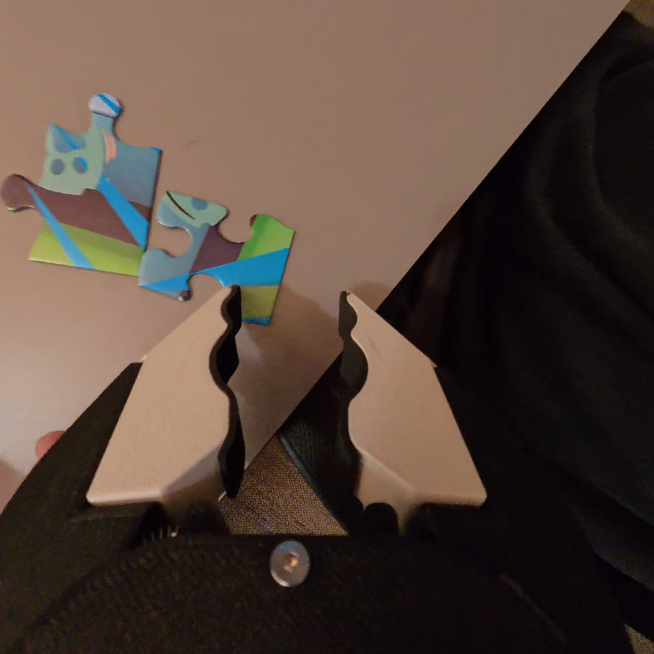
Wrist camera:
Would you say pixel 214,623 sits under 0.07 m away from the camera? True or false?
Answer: true
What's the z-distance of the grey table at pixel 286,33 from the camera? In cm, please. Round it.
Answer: about 16 cm
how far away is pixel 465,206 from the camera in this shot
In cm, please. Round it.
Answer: about 22 cm
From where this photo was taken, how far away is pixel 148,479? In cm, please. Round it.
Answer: about 6 cm
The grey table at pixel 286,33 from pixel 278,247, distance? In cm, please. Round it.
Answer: about 10 cm
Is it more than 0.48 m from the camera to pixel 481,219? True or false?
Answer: false
